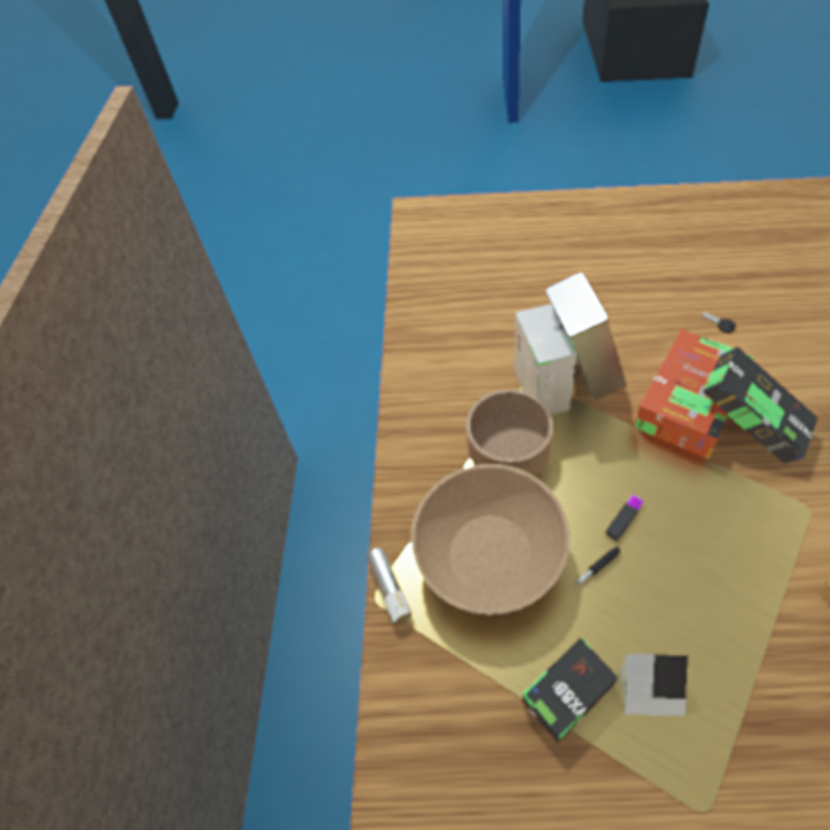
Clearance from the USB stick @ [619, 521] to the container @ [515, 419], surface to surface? Roughly 8.4 cm
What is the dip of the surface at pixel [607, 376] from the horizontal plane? Roughly 90 degrees
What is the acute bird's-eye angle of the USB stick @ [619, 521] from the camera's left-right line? Roughly 48 degrees
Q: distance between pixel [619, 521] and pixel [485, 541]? Roughly 12.7 cm
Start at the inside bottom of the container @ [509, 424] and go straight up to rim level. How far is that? Roughly 3.8 cm
